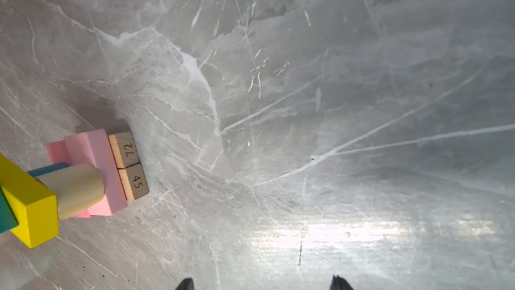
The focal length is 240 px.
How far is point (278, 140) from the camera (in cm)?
14.3
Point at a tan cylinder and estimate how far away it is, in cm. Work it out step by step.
Location: (75, 183)
Opposite edges: (64, 168), (85, 209)
Span in pixels = sqrt((85 - 64)^2 + (209 - 168)^2) = 46 px
True span: about 2.9 cm
Depth = focal length * true span / span in pixels = 240 * 2.9 / 46 = 15.1 cm
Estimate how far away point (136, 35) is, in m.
0.166
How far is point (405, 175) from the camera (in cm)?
11.9
